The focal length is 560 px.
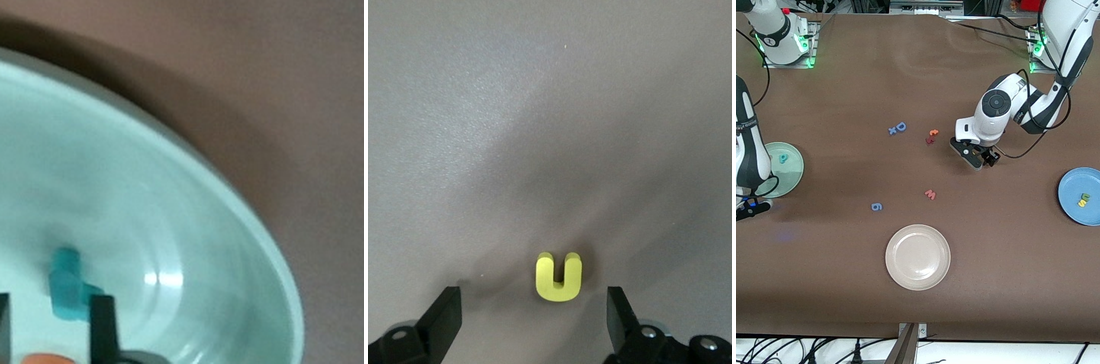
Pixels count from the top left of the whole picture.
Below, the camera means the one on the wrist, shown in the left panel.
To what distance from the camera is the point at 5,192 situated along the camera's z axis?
148 mm

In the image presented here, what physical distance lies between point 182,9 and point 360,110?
0.159 ft

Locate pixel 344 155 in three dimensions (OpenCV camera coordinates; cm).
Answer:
(3.9, -0.7, 14.5)

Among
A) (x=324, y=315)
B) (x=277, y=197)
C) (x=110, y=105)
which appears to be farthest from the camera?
(x=324, y=315)

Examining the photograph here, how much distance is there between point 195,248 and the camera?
0.157 metres

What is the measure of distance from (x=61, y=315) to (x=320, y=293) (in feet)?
0.256

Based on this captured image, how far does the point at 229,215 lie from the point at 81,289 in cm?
5.8

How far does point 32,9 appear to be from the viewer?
0.386ft

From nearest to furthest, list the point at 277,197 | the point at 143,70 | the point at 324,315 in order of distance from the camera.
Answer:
1. the point at 143,70
2. the point at 277,197
3. the point at 324,315

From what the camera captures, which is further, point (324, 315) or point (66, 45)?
point (324, 315)

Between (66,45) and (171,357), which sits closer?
(66,45)

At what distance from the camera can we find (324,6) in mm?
118

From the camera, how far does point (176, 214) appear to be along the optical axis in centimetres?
14.9

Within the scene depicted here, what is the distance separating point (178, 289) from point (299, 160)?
0.177 ft

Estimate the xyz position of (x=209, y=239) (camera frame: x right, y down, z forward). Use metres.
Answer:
(0.007, 0.015, 0.152)

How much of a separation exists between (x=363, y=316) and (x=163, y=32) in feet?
0.378

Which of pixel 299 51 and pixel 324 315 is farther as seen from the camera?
pixel 324 315

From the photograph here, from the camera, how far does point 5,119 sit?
0.128 m

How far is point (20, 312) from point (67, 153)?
0.076 metres

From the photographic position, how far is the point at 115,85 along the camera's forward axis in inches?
5.16

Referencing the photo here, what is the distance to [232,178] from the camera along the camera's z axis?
151 millimetres

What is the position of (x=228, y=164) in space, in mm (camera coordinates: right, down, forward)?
(11, -5, 148)

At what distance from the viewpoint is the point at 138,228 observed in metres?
0.155
